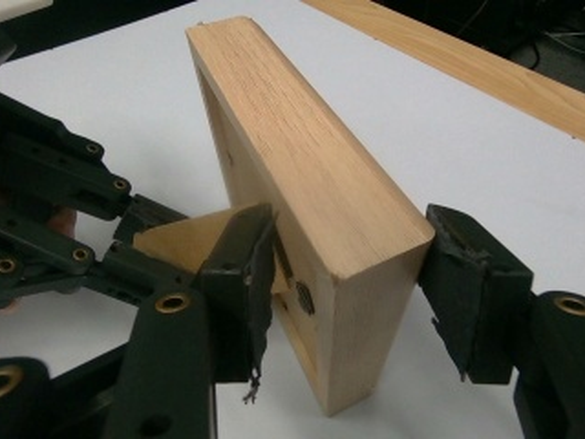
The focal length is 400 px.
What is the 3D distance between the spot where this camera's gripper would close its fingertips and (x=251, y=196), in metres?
0.05

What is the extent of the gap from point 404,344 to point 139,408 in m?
0.17

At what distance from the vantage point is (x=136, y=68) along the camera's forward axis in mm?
367

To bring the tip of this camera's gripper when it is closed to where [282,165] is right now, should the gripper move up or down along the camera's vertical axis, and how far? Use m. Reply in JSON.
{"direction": "up", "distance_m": 0.019}

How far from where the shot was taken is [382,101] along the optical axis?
318mm

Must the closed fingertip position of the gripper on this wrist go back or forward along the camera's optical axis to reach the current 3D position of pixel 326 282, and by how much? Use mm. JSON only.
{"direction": "back", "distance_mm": 31}

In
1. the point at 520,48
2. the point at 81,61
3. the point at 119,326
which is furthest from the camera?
the point at 520,48

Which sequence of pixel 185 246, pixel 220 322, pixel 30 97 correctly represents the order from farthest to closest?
pixel 30 97 → pixel 185 246 → pixel 220 322

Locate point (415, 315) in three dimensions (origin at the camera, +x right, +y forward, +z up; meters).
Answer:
(0.063, 0.201, -0.049)

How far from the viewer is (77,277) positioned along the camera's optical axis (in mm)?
144

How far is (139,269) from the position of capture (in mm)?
151

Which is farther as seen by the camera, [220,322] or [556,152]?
[556,152]

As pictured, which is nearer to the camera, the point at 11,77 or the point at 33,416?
the point at 33,416

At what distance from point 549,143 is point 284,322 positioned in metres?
0.23

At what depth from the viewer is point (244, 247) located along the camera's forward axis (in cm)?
7.9

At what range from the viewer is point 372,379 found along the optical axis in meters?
0.16

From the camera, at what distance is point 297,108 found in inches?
4.28

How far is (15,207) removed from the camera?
0.17m

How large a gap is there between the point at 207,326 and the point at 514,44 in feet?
5.89

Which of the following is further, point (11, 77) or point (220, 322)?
point (11, 77)

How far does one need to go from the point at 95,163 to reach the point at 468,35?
4.943 feet

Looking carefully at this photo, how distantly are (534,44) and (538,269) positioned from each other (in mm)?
1704

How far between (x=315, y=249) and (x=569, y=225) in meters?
0.22

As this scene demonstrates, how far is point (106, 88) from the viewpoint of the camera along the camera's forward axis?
34.8 cm

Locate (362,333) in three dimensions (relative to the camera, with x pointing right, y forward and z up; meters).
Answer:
(0.018, 0.100, -0.029)

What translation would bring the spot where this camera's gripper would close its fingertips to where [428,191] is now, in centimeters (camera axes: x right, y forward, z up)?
(7.5, 14.2, 2.5)

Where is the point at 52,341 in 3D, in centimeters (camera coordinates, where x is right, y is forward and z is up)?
(-12.1, 20.4, -6.1)
